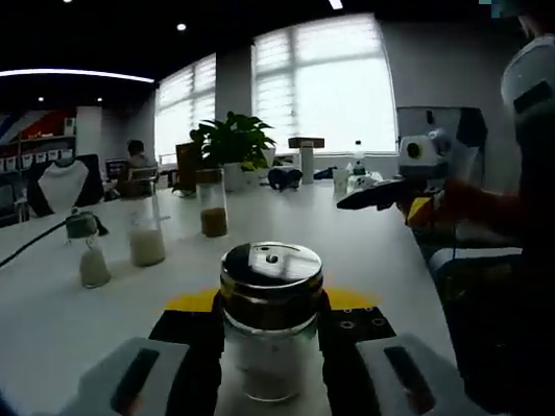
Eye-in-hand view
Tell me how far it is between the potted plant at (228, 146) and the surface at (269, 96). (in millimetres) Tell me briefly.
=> approx 1935 mm
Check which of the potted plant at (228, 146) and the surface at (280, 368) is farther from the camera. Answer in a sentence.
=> That would be the potted plant at (228, 146).
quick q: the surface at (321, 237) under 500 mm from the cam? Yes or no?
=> Yes
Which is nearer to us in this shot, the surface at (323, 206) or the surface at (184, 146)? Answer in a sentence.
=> Pretty sure it's the surface at (323, 206).
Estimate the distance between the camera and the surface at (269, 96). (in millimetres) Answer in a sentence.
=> The depth is 2488 mm.
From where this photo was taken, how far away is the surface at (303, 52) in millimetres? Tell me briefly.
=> Looks like 2152 mm.
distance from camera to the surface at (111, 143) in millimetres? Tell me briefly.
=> Approximately 3741 mm.
